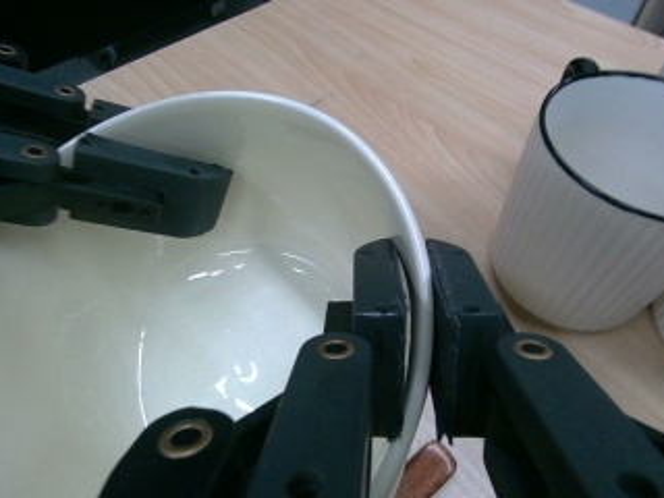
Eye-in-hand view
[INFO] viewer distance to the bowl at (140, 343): 15.9 centimetres
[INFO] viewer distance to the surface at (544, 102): 18.2 centimetres
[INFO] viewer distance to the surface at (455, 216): 27.0 centimetres
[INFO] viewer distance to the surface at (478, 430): 7.6 centimetres
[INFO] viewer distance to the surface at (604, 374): 20.7 centimetres
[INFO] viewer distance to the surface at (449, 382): 7.5 centimetres
